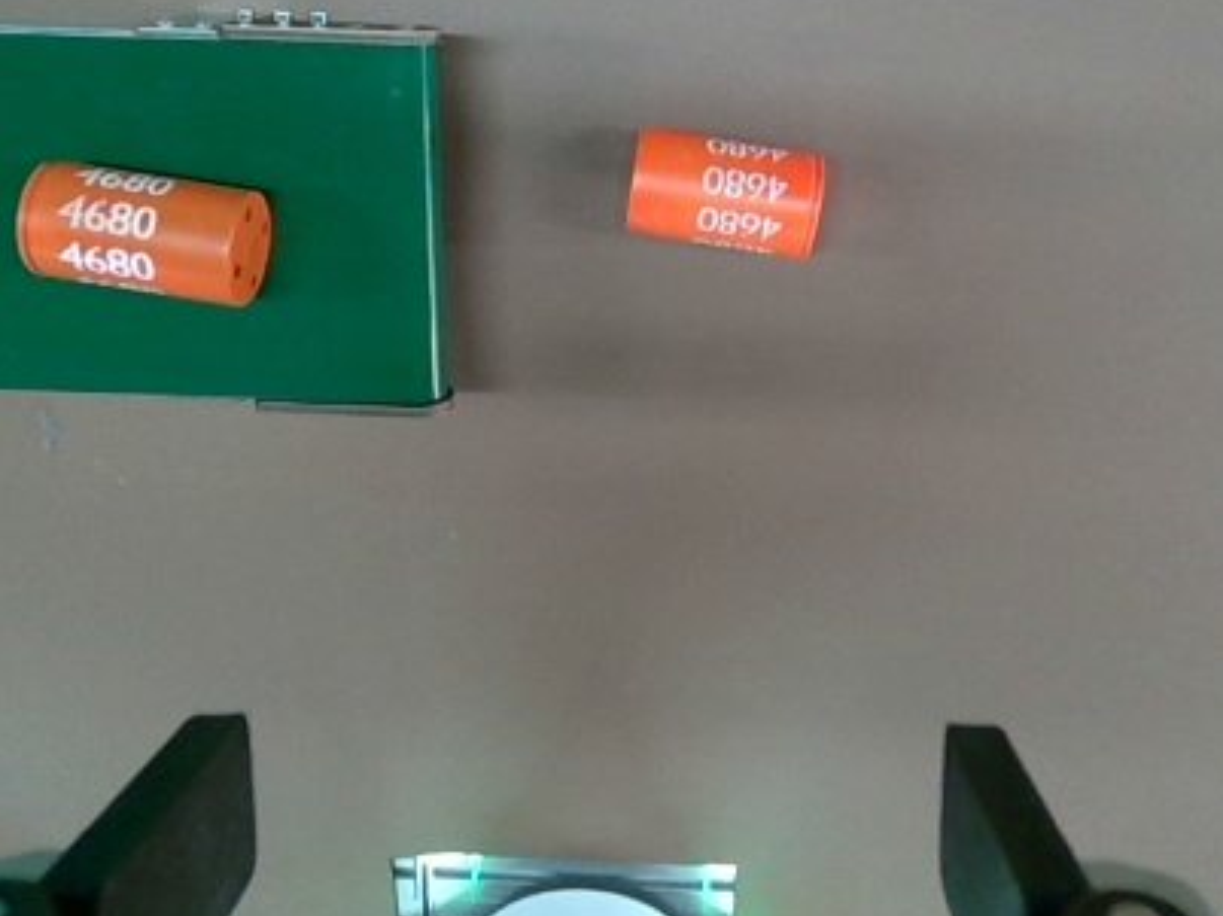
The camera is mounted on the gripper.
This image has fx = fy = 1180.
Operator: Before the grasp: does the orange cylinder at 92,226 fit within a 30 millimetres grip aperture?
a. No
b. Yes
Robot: a.
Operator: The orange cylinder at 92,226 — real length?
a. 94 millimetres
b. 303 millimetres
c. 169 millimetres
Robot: a.
